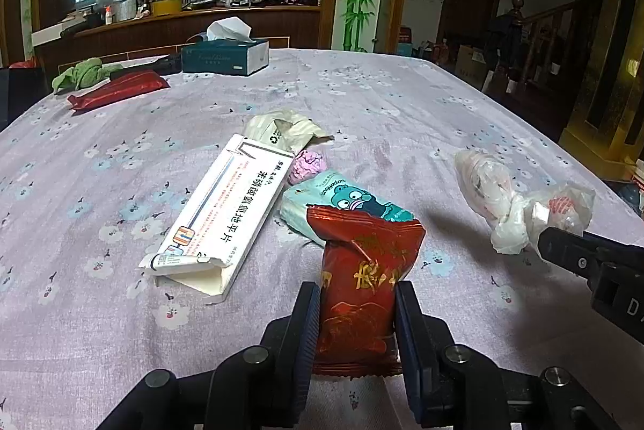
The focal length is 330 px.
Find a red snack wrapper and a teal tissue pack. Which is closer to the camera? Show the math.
Red snack wrapper: at (369, 251), depth ≈ 11.5 cm
Teal tissue pack: at (330, 188), depth ≈ 22.4 cm
Comparison: 11.5 < 22.4
Answer: red snack wrapper
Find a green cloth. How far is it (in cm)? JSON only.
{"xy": [89, 72], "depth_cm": 43.7}
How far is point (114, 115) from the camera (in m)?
0.348
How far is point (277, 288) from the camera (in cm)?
17.5
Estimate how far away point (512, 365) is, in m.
0.145
